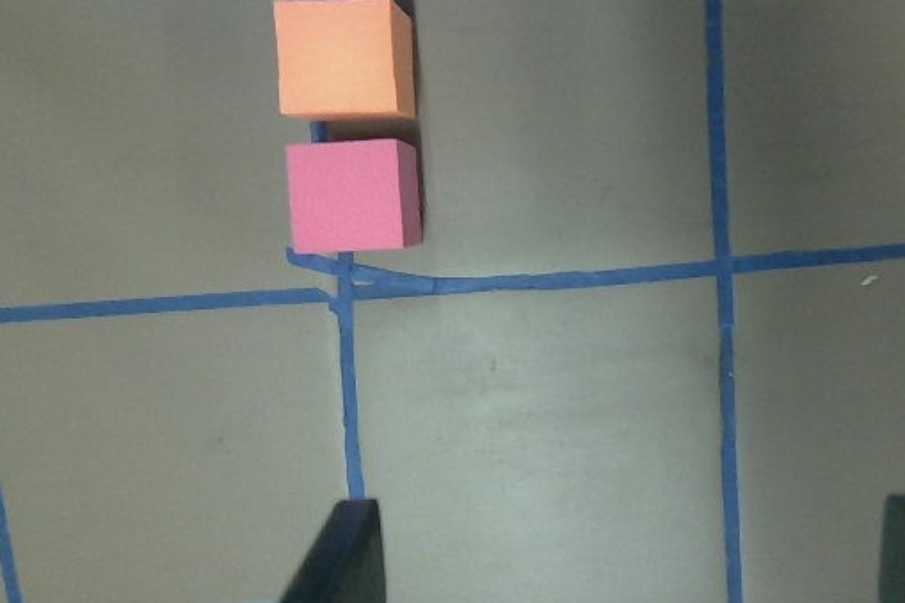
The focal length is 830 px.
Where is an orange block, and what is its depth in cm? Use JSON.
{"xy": [342, 50], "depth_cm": 42.1}
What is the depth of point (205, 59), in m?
0.460
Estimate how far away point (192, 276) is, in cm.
48.0
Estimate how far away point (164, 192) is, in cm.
47.3
